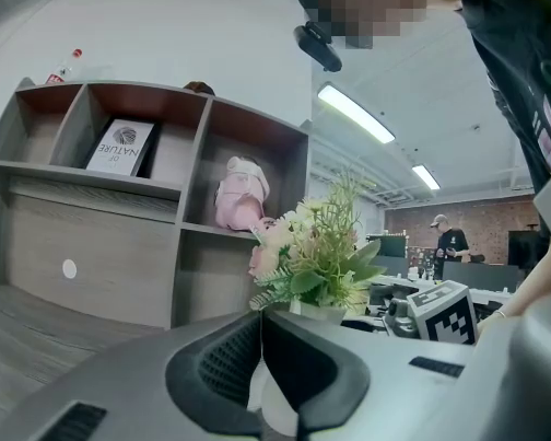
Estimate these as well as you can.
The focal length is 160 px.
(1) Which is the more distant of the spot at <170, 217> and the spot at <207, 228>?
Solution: That would be the spot at <170, 217>.
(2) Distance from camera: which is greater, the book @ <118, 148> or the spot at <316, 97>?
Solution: The spot at <316, 97> is more distant.
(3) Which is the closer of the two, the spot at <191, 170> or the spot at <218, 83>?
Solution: the spot at <191, 170>
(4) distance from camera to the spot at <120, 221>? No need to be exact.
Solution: 0.34 m from the camera.
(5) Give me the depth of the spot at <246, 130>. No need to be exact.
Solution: Close to 0.45 m.
